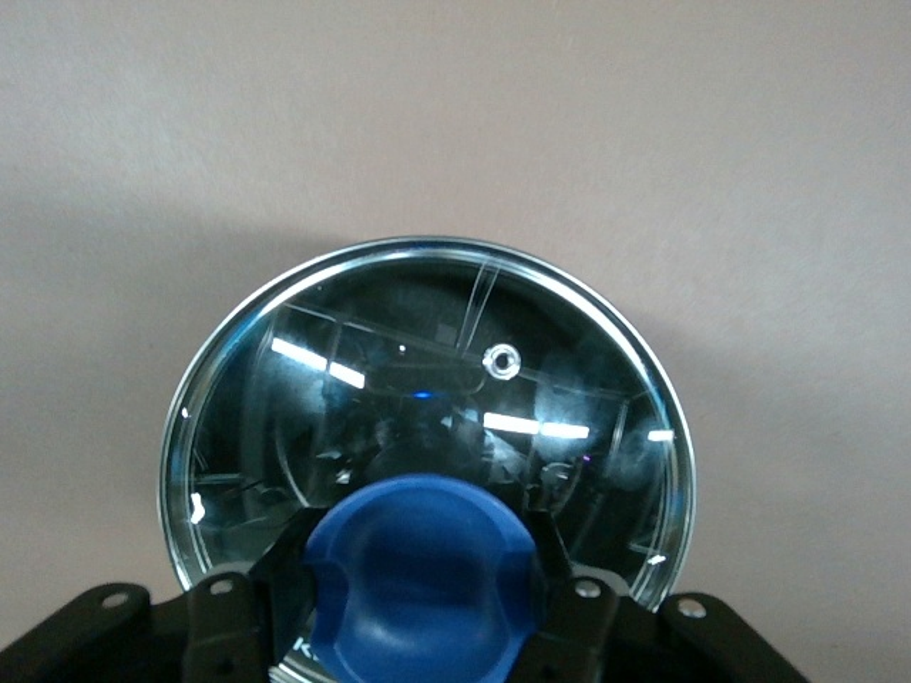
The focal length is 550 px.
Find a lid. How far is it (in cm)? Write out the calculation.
Position in the image: (457, 359)
Endpoints: (171, 407), (687, 429)
Size in pixels = √((687 - 171)² + (429 - 407)²) = 516 px
Real size ≈ 16.5 cm
Depth = focal length · real size / size in pixels = 550 · 16.5 / 516 = 17.6 cm
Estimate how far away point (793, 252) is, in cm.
25.5
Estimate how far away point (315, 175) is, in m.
0.25
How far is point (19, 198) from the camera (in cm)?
24.9
